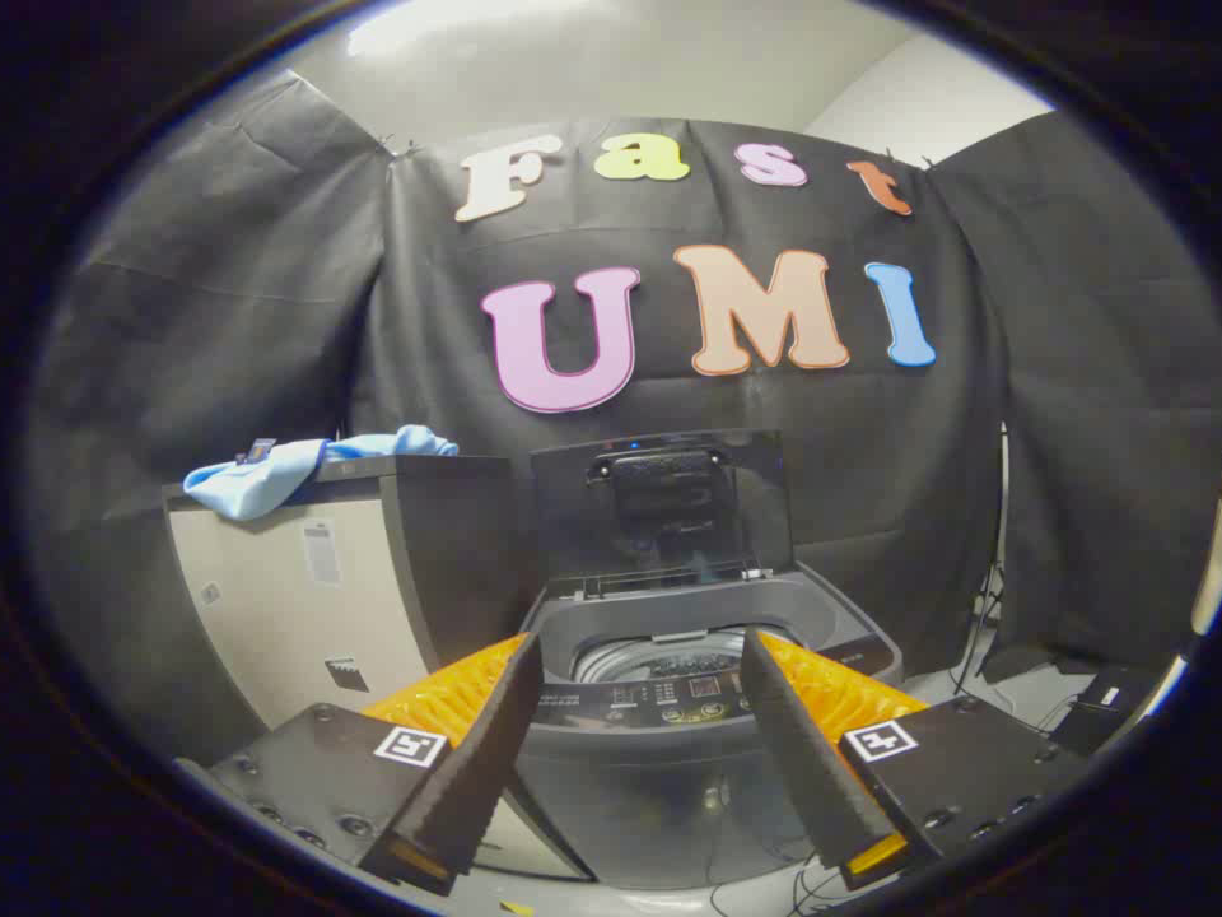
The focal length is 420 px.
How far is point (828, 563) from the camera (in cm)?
74.9
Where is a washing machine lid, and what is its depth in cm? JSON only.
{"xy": [666, 501], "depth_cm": 54.8}
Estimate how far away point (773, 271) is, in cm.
72.4
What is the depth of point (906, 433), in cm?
75.0
